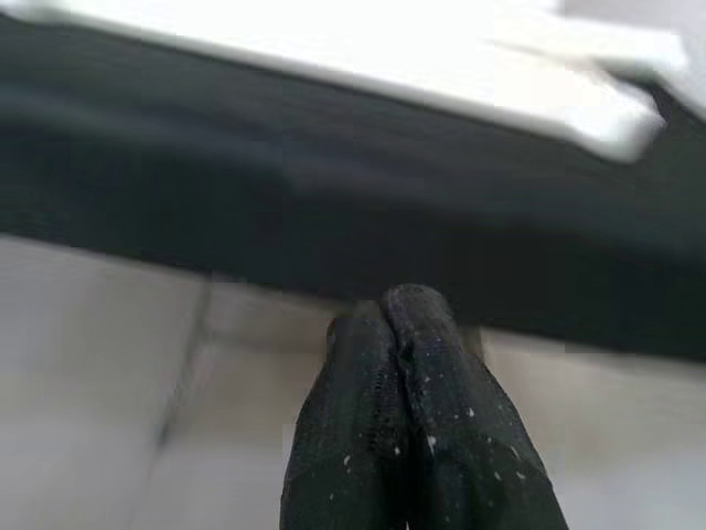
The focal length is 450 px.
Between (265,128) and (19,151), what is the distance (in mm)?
135

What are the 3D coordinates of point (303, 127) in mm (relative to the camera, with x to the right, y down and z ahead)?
(-32, -84, 276)

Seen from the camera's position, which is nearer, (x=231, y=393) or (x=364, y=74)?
(x=364, y=74)

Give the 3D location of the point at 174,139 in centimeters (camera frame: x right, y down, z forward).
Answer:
(-10.2, -6.8, 24.7)

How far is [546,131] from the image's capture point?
0.354m

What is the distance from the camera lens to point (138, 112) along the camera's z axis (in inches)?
9.79

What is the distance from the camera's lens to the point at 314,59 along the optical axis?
32.3 cm

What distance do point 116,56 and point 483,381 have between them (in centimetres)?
33.5

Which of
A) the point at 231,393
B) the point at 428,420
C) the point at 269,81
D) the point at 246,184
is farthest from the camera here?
the point at 231,393

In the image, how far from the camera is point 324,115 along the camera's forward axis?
29.4 cm

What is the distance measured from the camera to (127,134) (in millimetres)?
244

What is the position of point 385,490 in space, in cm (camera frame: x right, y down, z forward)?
(0.4, 3.0, 5.6)

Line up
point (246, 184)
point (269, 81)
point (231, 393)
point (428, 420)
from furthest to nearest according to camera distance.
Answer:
point (231, 393) > point (269, 81) > point (246, 184) > point (428, 420)

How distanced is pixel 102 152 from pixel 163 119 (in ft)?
0.126

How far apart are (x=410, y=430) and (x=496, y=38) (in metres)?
0.397

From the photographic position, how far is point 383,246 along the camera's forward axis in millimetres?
260

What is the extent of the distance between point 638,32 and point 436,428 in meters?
0.446

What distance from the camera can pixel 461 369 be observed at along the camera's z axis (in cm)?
6.6

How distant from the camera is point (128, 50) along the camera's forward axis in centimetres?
31.0

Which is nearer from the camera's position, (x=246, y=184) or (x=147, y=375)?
(x=246, y=184)

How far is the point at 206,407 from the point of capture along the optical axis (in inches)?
31.56

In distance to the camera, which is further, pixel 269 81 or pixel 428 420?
pixel 269 81

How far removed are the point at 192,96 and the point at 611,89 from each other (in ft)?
1.015
